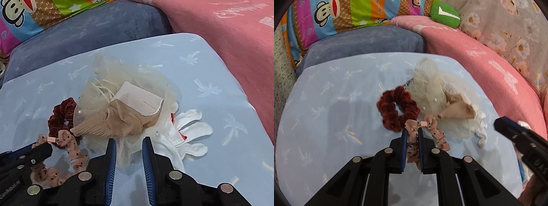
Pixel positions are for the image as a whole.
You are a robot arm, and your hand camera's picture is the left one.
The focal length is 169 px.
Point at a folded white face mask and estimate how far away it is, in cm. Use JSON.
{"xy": [141, 98], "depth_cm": 20.6}
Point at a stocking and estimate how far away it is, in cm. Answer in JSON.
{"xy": [111, 123], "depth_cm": 18.4}
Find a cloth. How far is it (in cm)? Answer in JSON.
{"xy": [236, 179], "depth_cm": 15.2}
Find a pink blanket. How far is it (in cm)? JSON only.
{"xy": [263, 51], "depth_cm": 25.3}
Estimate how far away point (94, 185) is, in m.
0.074
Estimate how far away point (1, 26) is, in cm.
60.8
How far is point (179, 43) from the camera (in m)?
0.360
